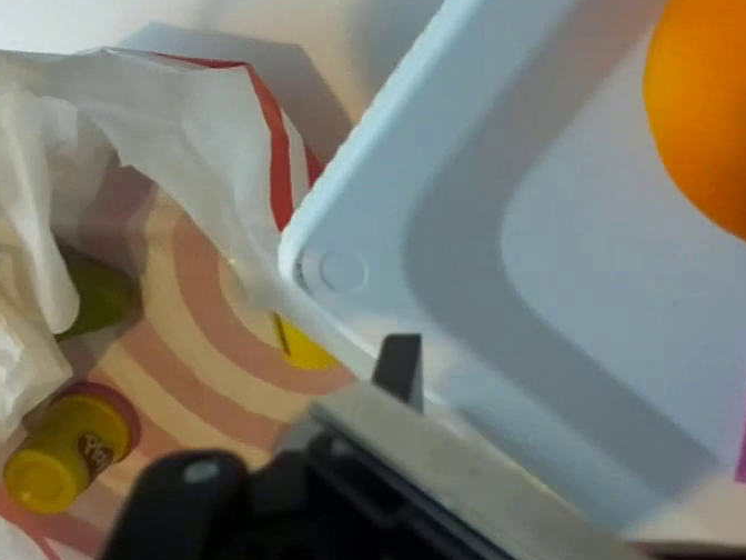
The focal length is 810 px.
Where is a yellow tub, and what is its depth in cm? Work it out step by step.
Position in the image: (70, 449)
Opposite edges: (41, 417), (95, 479)
Size in the image = √((95 − 41)² + (479 − 417)²) = 82 px
Physical size ≈ 4.2 cm
Depth = focal length × physical size / size in the image = 810 × 4.2 / 82 = 41.5 cm
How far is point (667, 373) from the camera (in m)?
0.237
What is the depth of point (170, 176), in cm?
23.6
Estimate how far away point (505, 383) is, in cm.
23.9
